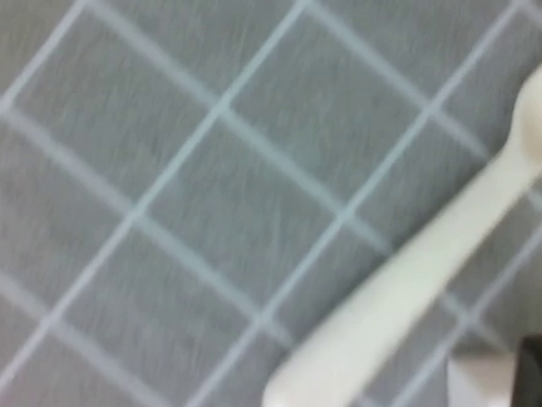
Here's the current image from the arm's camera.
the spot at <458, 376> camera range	21.6 centimetres
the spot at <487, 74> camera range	22.3 centimetres
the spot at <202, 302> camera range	22.4 centimetres
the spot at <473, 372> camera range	21.2 centimetres
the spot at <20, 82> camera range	21.6 centimetres
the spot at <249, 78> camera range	22.0 centimetres
